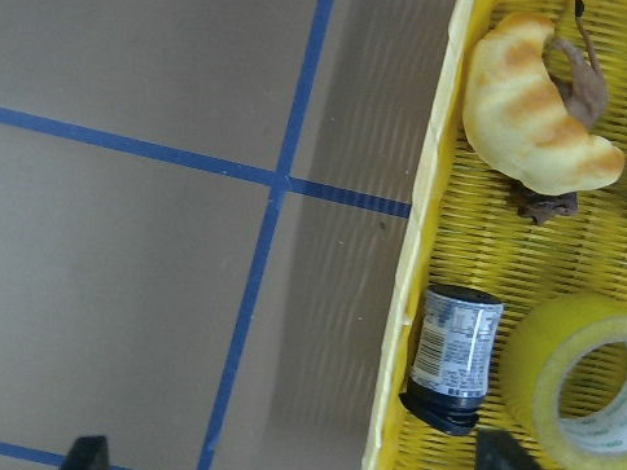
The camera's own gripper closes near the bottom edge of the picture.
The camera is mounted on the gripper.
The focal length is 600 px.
- From the tips of the fingers, how far is it to the yellow basket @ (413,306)? [cm] Round it.
- about 23 centimetres
- From the tips of the fingers, how far is it to the tape? [cm] Round it.
- about 28 centimetres
- From the tips of the fingers, how far is it to the dark jar? [cm] Round it.
- about 24 centimetres
